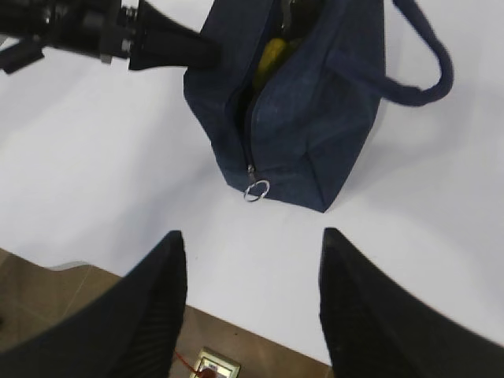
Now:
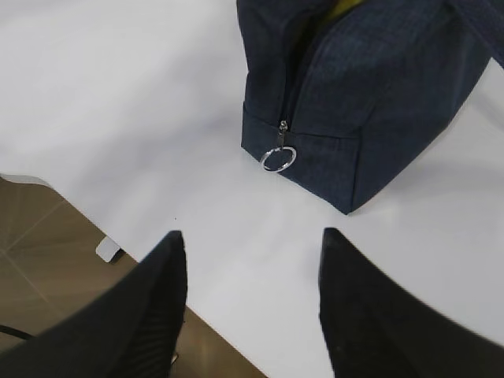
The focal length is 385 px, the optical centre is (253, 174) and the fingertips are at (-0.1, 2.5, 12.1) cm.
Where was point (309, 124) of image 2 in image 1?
[268, 163]
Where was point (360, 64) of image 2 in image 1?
[283, 121]
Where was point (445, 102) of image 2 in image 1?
[360, 115]
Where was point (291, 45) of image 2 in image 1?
[234, 116]
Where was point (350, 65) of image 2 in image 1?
[277, 123]
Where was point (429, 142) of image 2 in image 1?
[363, 141]
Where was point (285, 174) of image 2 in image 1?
[269, 197]
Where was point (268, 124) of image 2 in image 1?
[239, 170]
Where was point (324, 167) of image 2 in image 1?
[292, 185]
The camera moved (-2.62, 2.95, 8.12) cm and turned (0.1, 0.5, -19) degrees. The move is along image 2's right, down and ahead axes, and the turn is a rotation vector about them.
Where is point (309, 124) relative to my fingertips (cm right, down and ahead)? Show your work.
Same point in image 1: (268, 163)
Lens distortion: small
With the camera's turn undone = (268, 163) rotated by (-0.1, -0.5, 19) degrees = (267, 169)
Disparity in y = 169 - 124 = 45 px
Pixels from centre = 169 - 174 = -5 px
Depth = (focal length * move down - pixels from centre * move ahead) / disparity = (385 * 2.95 - (-5) * 8.12) / 45 = (1135.75 - (-40.6)) / 45 = 1176.35 / 45 = 26.1 cm
Right of the camera = (x - centre x) * depth / focal length = (309 - 253) * 26.1 / 385 = 3.8 cm
Down from the camera = (y - centre y) * depth / focal length = (124 - 174) * 26.1 / 385 = -3.4 cm
Offset = (right, down, depth) - fingertips = (3.8, -3.4, 26.1) - (-0.1, 2.5, 12.1) = (3.9, -5.9, 14.0) cm
Between the fingers? no
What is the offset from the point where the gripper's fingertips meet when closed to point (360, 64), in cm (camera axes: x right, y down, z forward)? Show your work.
Same point in image 1: (283, 121)
Lens distortion: small
With the camera's turn undone = (283, 121) rotated by (-0.1, -0.5, 19) degrees = (295, 134)
Disparity in y = 134 - 64 = 70 px
Pixels from centre = 134 - 174 = -40 px
Depth = (focal length * move down - pixels from centre * move ahead) / disparity = (385 * 2.95 - (-40) * 8.12) / 70 = (1135.75 - (-324.8)) / 70 = 1460.55 / 70 = 20.9 cm
Right of the camera = (x - centre x) * depth / focal length = (360 - 253) * 20.9 / 385 = 5.8 cm
Down from the camera = (y - centre y) * depth / focal length = (64 - 174) * 20.9 / 385 = -6.0 cm
Offset = (right, down, depth) - fingertips = (5.8, -6.0, 20.9) - (-0.1, 2.5, 12.1) = (5.9, -8.5, 8.8) cm
Between the fingers? no
